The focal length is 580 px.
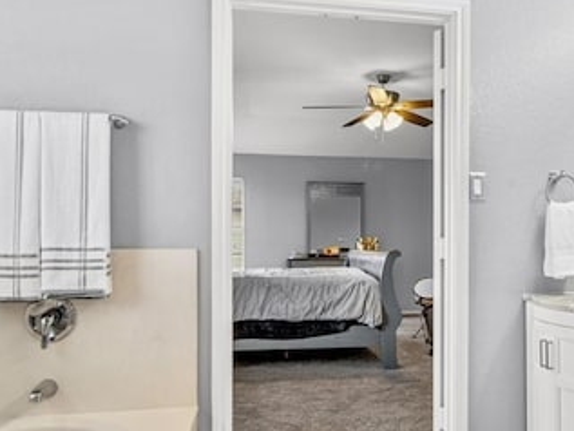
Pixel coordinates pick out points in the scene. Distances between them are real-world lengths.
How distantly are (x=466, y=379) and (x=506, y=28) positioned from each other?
4.68 feet

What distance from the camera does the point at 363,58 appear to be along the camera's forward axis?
13.5 feet

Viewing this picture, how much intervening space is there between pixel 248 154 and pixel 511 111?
588 cm

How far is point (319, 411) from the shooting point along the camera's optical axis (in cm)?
337

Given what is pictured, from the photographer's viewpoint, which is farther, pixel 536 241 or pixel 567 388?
pixel 536 241

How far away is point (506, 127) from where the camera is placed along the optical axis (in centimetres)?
229

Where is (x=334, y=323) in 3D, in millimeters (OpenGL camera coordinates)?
(392, -881, -4624)

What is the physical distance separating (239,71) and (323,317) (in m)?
2.00

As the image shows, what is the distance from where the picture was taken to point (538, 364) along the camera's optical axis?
6.81 ft

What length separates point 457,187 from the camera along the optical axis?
2.23 m

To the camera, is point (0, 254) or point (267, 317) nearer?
point (0, 254)

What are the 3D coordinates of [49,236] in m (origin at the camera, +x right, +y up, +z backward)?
(-0.77, -0.07, -1.98)

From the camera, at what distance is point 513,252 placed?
89.2 inches

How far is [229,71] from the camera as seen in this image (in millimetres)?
2175

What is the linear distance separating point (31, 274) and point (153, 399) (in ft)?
1.94

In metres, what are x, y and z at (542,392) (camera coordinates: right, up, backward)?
(0.96, -0.66, -2.05)

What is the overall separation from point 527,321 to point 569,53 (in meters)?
1.13

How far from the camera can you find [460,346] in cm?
220

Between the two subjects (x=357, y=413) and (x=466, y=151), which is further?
(x=357, y=413)

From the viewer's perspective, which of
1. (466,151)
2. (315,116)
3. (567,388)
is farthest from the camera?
(315,116)

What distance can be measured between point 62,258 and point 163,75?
2.41 ft

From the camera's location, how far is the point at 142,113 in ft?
7.06

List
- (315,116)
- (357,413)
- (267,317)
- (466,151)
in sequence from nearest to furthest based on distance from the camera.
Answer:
(466,151), (357,413), (267,317), (315,116)
